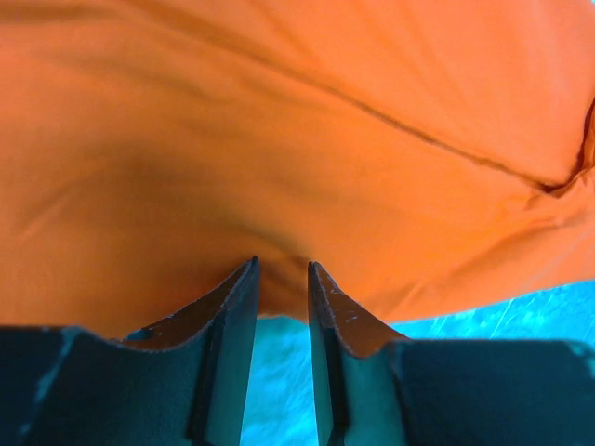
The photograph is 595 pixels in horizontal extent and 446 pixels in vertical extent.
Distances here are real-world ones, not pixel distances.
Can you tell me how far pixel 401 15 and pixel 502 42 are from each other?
7.5cm

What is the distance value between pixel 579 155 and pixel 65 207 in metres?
0.327

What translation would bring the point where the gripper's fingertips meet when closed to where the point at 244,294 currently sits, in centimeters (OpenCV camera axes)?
(-1.0, 0.3, -3.9)

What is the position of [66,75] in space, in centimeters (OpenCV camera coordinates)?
(-6.5, -4.2, 10.1)

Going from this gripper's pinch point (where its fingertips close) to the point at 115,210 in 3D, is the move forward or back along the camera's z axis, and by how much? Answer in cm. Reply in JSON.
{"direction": "back", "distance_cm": 3.0}

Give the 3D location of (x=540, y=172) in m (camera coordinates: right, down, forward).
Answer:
(0.165, -0.036, 0.244)

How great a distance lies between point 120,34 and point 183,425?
10.3 cm

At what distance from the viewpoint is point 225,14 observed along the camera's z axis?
11.5cm

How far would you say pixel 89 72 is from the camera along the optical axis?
104 millimetres

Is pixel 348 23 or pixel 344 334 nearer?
pixel 344 334

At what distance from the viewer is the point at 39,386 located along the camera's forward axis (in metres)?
0.031

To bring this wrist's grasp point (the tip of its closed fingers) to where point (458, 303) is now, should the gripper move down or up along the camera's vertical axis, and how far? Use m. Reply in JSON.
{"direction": "down", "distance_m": 0.032}

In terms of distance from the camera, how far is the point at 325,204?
0.166 m

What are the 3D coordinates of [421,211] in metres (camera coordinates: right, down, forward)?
(0.068, -0.008, 0.198)

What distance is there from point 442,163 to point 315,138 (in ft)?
0.268

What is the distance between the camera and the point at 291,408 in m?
0.190

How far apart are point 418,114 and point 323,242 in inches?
3.06

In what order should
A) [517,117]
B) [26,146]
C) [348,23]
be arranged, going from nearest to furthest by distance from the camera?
[26,146], [348,23], [517,117]

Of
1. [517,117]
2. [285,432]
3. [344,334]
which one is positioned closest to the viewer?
[344,334]

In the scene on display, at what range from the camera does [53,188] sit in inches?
4.23

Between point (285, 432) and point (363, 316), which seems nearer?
point (363, 316)

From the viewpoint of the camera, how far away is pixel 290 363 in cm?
18.1

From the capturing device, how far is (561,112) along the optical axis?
245mm

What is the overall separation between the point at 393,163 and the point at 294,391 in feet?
0.417

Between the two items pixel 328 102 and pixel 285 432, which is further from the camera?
pixel 285 432

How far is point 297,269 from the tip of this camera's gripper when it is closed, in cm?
1.9

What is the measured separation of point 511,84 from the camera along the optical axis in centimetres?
20.8
